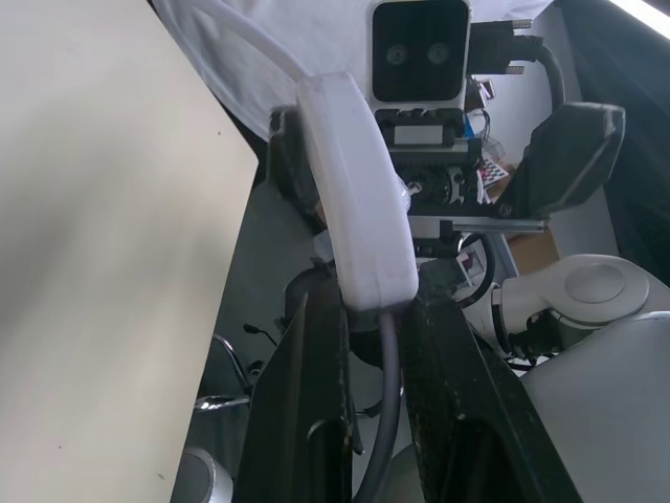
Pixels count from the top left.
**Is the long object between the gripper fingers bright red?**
No, it is white.

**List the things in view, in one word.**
Equipment

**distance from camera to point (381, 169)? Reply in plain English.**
Point (381, 169) is at a depth of 8.2 cm.

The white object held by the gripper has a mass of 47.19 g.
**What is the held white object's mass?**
47.19 g

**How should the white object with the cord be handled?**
Grip it gently by its white casing and avoid pulling on the cord.

